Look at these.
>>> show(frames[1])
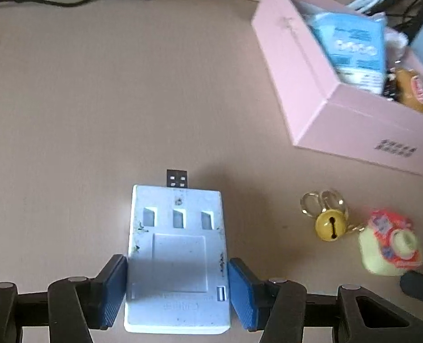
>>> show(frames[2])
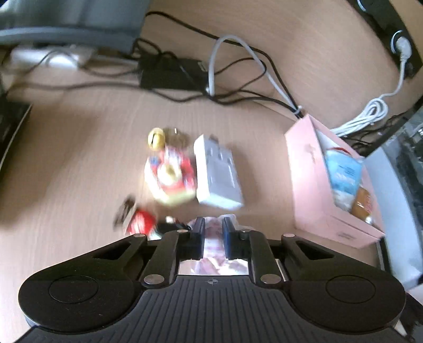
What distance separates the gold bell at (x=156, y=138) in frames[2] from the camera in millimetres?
roughly 218 millimetres
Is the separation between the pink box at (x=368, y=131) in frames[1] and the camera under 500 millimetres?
yes
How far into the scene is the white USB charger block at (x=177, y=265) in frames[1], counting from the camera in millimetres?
roughly 140 millimetres
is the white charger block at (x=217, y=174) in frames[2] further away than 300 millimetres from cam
no
